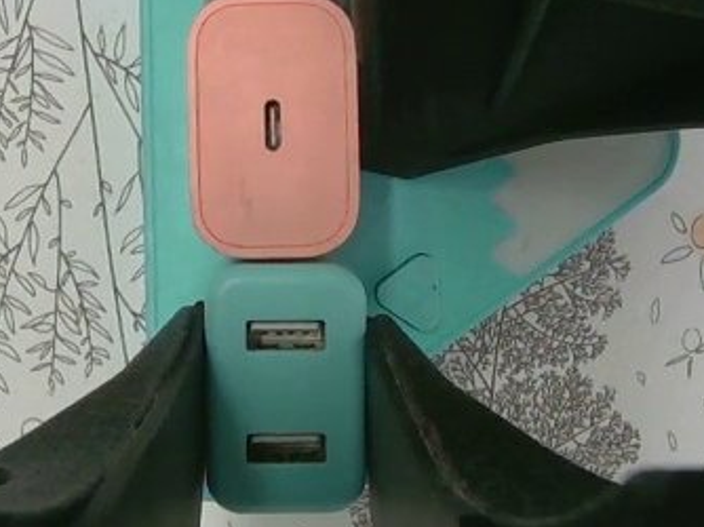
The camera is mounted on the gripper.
- Camera-wise, the coral plug at pixel (275,123) or the teal power strip at pixel (171,38), which is closer?
= coral plug
- If I'm looking through this camera, how far away is the spot at pixel (669,511)? (Unit: cm)
= 3.5
- The teal two-port plug at pixel (285,450) — depth? (Unit: cm)
= 13.2
- depth of the spot at pixel (443,525)
(Unit: cm)
= 5.8
- Which one is closer to the lens, the spot at pixel (511,205) or the spot at pixel (142,439), in this image?
= spot at pixel (142,439)
- Where along the depth axis is the spot at pixel (622,452), counting from the camera? (Unit: cm)
= 24.3
